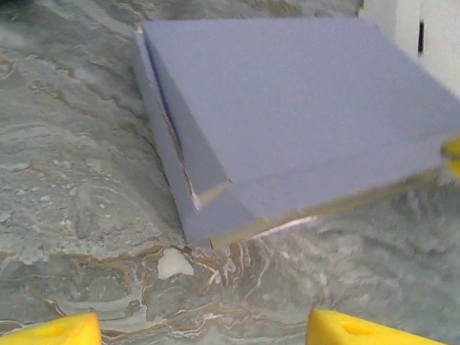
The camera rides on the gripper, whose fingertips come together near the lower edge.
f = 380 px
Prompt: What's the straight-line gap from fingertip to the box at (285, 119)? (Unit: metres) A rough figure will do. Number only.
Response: 0.14

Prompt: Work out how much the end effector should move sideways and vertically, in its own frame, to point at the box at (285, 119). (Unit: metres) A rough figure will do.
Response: 0.04 right, 0.02 up

